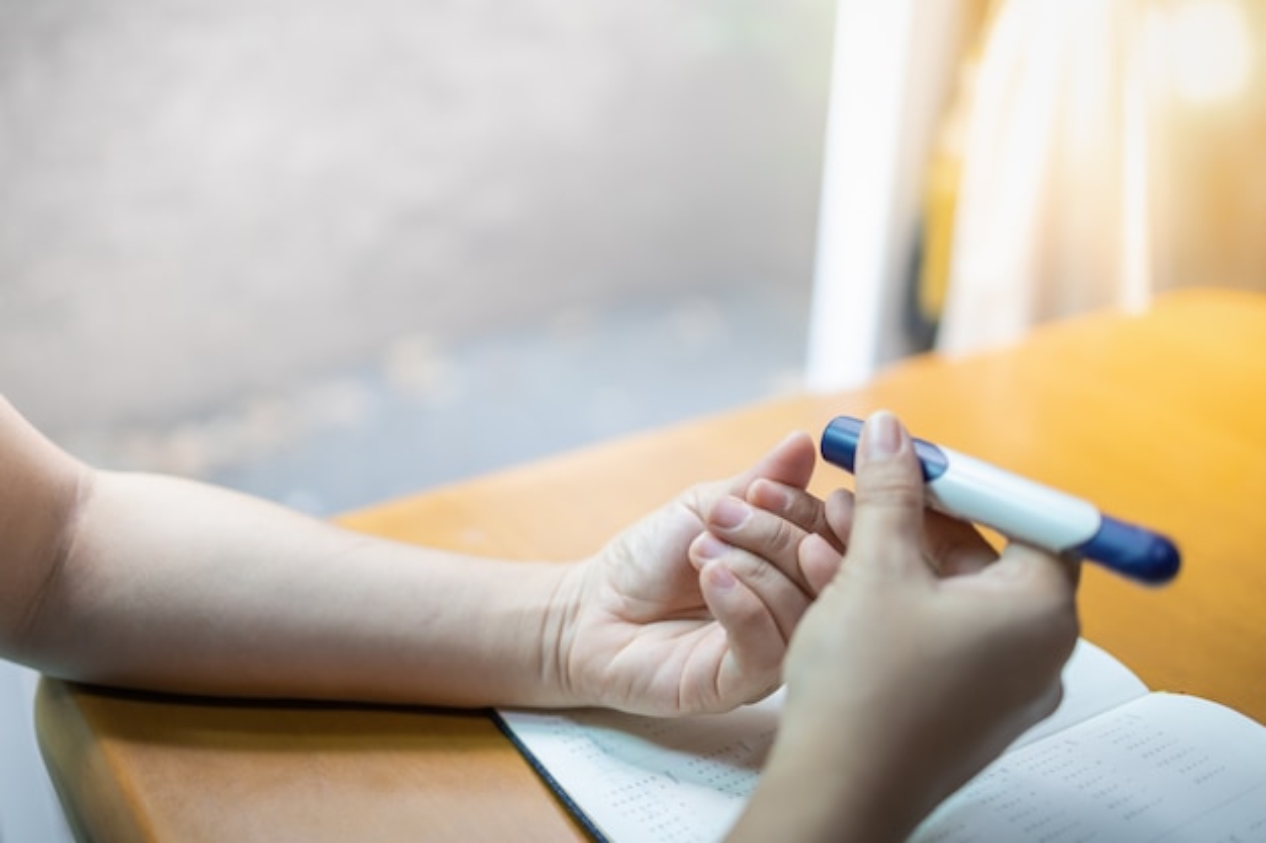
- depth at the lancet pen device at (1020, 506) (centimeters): 54.0
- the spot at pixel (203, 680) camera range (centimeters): 62.3
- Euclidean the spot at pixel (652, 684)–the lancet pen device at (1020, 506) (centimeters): 14.6
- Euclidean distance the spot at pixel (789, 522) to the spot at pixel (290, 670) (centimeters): 17.9
